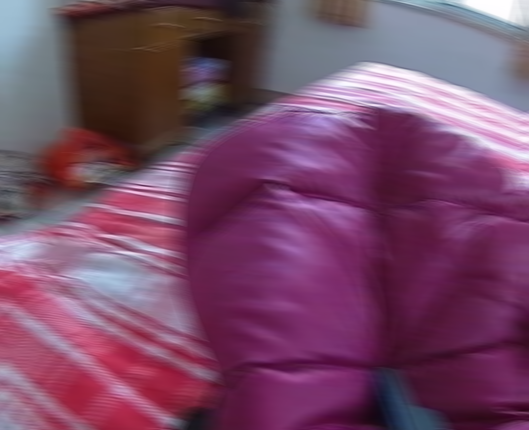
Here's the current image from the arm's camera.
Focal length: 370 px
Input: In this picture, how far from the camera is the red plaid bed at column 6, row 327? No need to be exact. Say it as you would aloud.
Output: twenty-one centimetres
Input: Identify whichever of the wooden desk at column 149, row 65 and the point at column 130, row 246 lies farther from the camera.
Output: the wooden desk at column 149, row 65
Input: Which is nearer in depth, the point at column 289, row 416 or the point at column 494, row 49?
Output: the point at column 289, row 416
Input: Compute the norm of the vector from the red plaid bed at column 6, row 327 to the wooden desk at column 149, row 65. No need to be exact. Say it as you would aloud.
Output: one hundred forty-seven centimetres
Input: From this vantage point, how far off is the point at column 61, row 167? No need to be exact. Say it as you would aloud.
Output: one hundred forty-six centimetres
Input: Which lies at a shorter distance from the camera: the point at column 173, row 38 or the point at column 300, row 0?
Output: the point at column 173, row 38
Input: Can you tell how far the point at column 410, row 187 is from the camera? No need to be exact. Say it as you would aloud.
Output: thirteen centimetres
